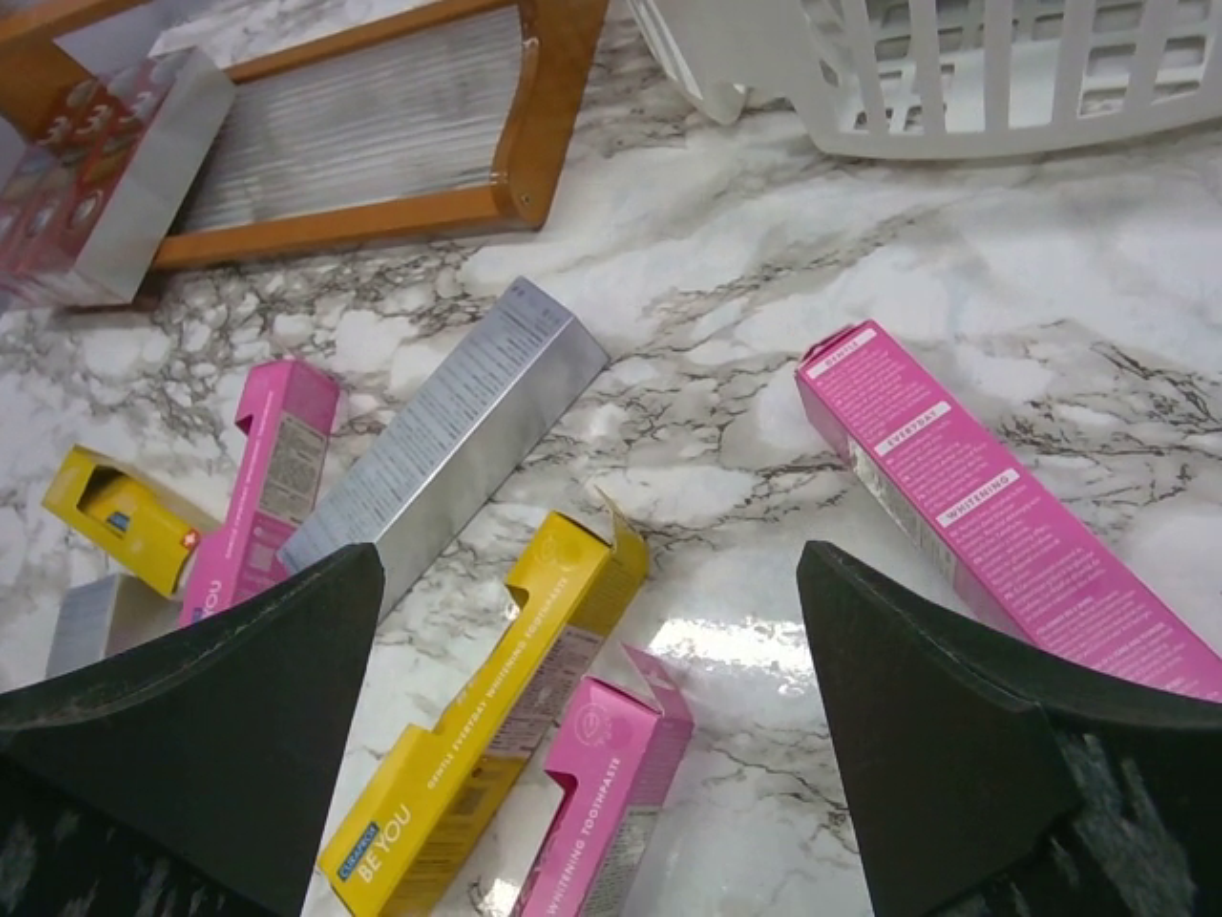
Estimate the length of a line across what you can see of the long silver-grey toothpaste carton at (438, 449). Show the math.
Physical size ≈ 5.4 cm
Endpoints: (399, 414), (489, 493)
Size in the image = √((489 - 399)² + (493 - 414)²) = 120 px
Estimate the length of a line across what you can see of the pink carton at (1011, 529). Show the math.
Physical size ≈ 4.1 cm
Endpoints: (954, 587), (1047, 493)
Size in the image = √((1047 - 954)² + (587 - 493)²) = 132 px
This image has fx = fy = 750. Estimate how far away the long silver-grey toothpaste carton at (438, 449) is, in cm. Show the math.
Depth = focal length × physical size / size in the image = 750 × 5.4 / 120 = 33.8 cm
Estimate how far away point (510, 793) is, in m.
0.289
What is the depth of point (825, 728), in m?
0.252
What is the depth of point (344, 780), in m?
0.323
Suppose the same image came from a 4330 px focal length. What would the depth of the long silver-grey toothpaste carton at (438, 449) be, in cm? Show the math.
Depth = focal length × physical size / size in the image = 4330 × 5.4 / 120 = 194.8 cm
